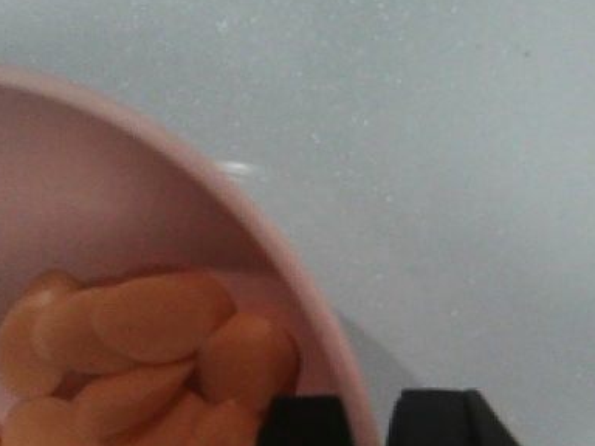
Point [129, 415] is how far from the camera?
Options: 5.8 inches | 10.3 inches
5.8 inches

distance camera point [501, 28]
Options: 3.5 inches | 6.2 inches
6.2 inches

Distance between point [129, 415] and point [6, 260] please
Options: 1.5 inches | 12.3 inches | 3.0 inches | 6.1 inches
1.5 inches

